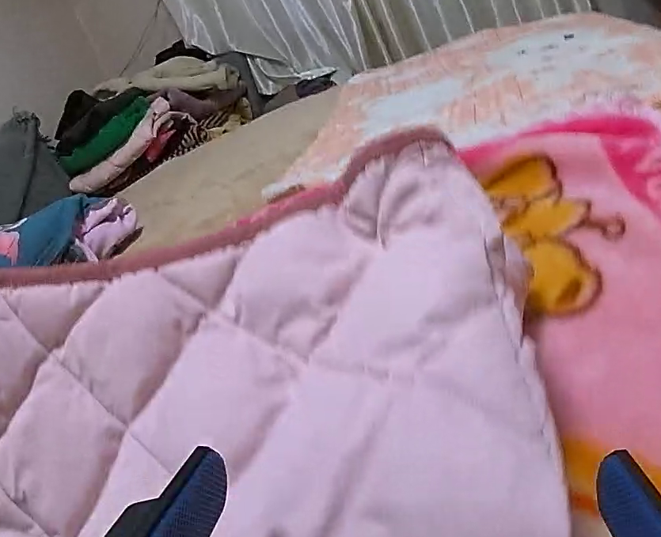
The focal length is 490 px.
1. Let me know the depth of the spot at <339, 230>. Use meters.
0.234
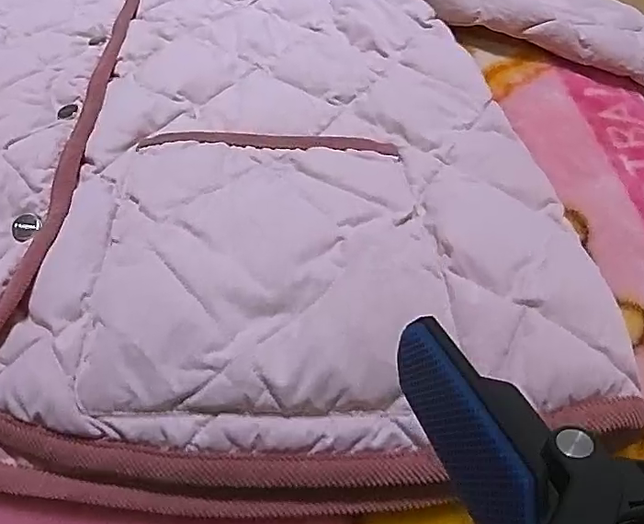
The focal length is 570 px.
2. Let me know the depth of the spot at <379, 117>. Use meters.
0.327
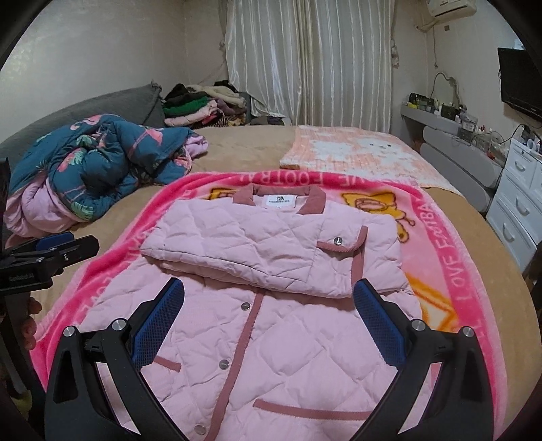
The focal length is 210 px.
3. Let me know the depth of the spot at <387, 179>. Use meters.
0.641
